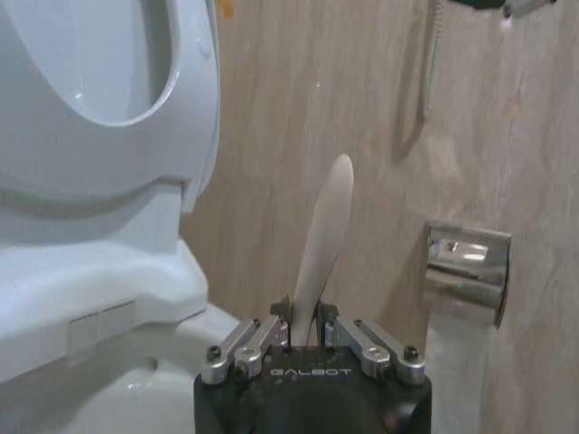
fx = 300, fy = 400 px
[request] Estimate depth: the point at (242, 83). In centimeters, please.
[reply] Close to 79.9 centimeters.
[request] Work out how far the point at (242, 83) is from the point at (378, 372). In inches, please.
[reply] My estimate is 30.4 inches.
